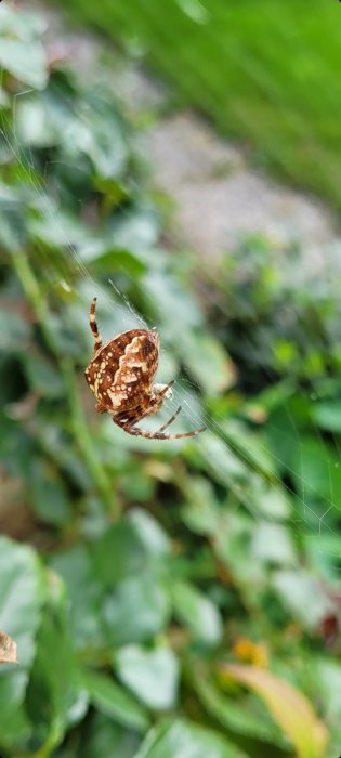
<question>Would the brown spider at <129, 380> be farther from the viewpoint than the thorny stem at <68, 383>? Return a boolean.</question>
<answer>false</answer>
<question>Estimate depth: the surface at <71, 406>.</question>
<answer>approximately 15.6 inches</answer>
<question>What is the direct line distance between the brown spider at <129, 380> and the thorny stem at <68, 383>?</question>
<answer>approximately 7.4 inches</answer>
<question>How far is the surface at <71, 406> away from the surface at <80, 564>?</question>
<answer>approximately 2.5 inches</answer>
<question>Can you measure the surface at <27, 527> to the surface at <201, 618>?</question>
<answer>approximately 4.7 inches</answer>
